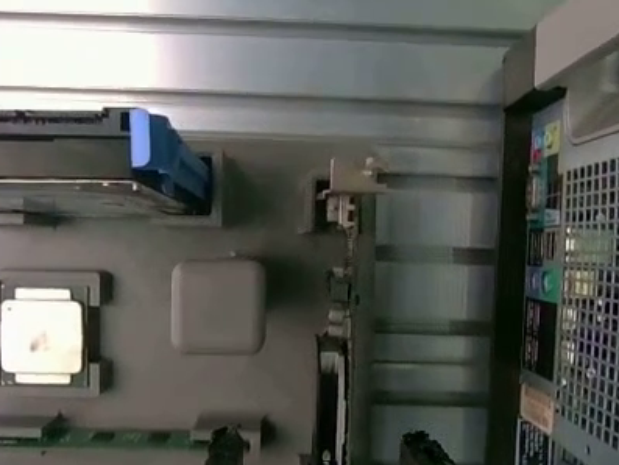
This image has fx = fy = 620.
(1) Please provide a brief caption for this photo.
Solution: Computer components in a grey fixture beside a computer case
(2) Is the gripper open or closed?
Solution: The gripper is open.
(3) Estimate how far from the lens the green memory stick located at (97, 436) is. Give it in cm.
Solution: It's 31.1cm away.
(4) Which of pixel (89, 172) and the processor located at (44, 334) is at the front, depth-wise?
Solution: Pixel (89, 172).
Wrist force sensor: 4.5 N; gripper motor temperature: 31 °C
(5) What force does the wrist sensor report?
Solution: 4.5 N
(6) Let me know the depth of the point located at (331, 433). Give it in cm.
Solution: The point located at (331, 433) sits about 25.4cm away.
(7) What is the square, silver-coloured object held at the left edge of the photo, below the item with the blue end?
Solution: It is a computer processor.
